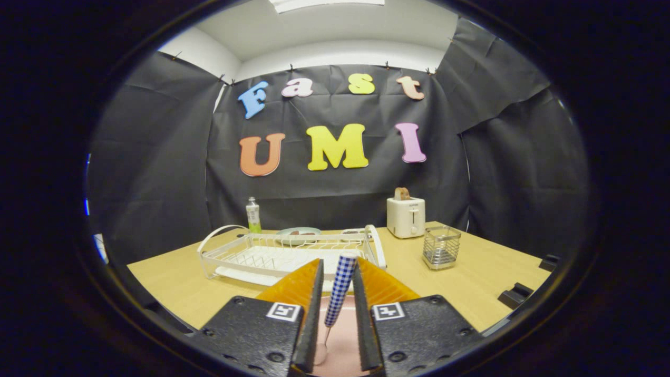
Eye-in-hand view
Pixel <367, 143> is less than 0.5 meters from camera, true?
no

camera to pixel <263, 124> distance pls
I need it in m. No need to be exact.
0.95 meters

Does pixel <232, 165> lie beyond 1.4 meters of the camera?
no

